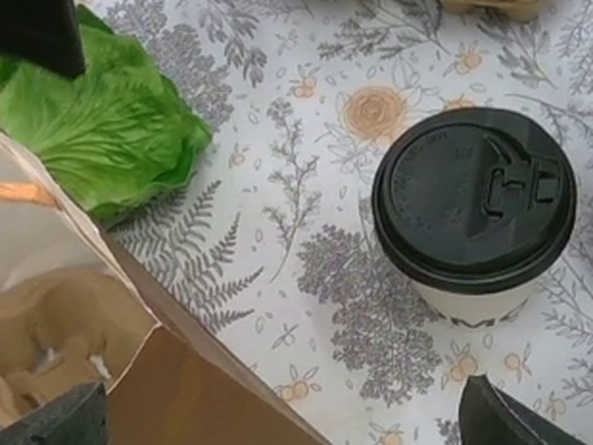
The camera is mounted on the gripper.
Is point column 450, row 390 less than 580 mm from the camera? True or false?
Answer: True
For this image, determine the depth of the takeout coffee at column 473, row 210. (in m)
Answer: ~0.327 m
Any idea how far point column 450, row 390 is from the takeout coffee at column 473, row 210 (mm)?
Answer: ~129 mm
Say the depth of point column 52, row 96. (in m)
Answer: ~0.446 m
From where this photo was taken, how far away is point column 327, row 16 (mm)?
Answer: ~543 mm
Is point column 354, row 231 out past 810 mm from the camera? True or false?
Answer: False
